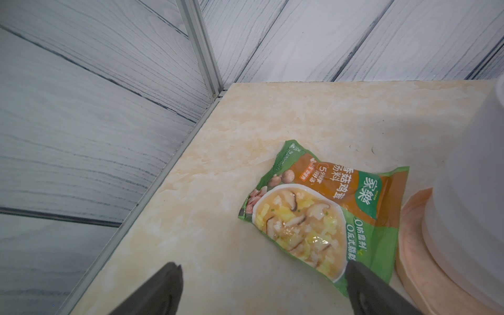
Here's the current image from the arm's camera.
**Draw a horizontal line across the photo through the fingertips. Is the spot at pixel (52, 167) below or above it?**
above

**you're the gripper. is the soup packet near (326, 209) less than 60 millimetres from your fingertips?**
no

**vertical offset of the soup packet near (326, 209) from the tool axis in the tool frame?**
27 millimetres down

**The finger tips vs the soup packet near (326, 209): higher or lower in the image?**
lower

